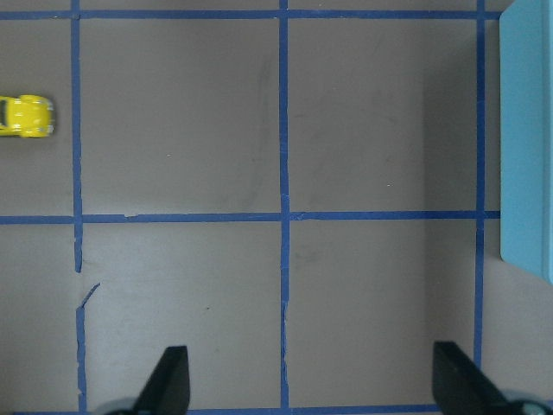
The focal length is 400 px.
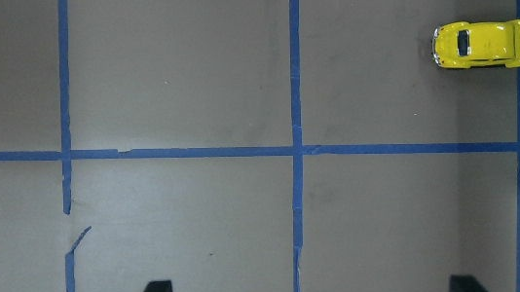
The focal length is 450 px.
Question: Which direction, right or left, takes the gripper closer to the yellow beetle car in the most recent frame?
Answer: Right.

